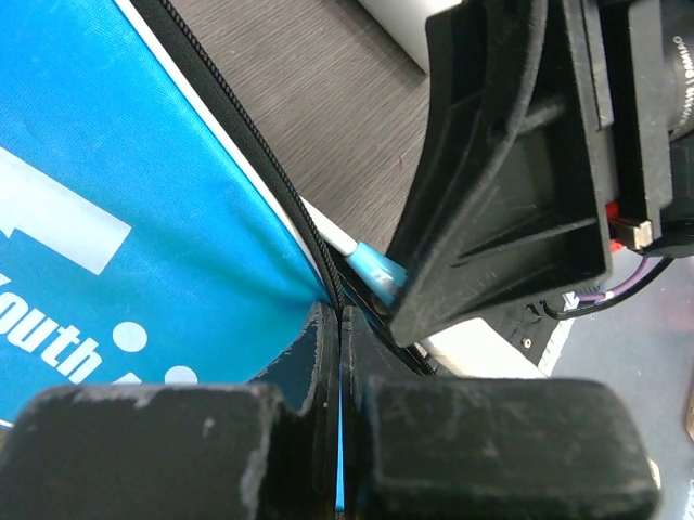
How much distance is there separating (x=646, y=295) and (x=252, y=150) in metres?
0.58

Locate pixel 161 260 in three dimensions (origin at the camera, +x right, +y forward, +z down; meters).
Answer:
(-0.063, 0.142, -0.001)

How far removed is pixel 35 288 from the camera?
145 mm

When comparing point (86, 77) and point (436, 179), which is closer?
point (86, 77)

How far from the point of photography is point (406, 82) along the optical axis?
32.3 centimetres

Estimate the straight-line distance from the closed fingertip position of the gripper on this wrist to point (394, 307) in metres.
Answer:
0.02

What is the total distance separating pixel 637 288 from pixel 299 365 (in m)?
0.42

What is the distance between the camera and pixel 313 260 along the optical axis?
5.31 inches

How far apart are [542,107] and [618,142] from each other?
0.101 ft

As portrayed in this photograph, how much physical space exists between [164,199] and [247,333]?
53 millimetres

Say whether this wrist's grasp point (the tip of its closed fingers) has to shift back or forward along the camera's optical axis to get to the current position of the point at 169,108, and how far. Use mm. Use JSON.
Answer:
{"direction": "back", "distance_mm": 28}

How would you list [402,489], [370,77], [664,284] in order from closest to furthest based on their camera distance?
[402,489] → [370,77] → [664,284]

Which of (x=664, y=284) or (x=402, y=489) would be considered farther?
(x=664, y=284)

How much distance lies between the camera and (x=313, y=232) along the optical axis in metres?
0.13

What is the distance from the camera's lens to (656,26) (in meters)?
0.12

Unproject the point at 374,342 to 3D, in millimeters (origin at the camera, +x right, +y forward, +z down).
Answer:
(7, 106, 20)

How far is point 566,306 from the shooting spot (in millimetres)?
412

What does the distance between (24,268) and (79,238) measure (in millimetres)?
23

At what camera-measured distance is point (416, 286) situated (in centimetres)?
14.8

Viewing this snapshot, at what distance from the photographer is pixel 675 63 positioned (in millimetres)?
135

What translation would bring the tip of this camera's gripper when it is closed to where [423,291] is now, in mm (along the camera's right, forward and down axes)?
(30, 0, -8)

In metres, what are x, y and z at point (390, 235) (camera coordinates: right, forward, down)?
(0.030, 0.298, -0.019)

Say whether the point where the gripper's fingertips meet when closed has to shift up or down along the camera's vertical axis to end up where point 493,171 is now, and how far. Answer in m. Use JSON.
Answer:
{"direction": "up", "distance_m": 0.046}

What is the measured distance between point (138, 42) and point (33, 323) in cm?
10.4

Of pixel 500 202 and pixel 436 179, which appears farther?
pixel 436 179

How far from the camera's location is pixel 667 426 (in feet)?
1.76

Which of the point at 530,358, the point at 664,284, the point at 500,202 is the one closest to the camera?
the point at 500,202
